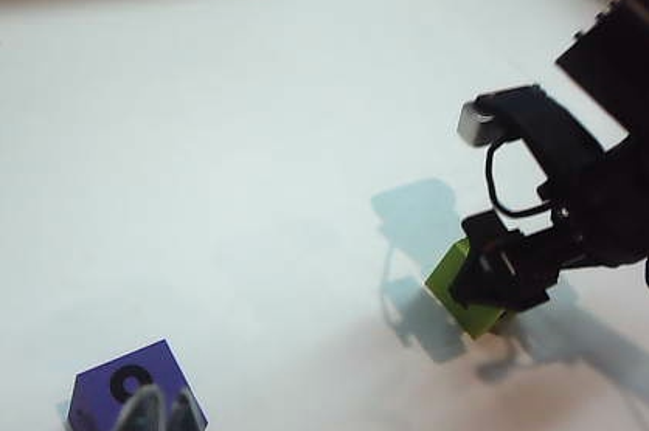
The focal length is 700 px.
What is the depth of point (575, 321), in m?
0.531
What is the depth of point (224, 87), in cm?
62.4
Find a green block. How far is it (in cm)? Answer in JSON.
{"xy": [475, 318], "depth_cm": 48.8}
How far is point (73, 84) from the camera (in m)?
0.579
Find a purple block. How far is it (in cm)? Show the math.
Pixel: (103, 388)
Edge pixels: (73, 428), (171, 355)
Apparent size = sqrt((171 - 73)^2 + (428 - 355)^2) = 122 px
True size: about 6.4 cm
Depth = focal length * true size / apparent size = 700 * 6.4 / 122 = 36.7 cm
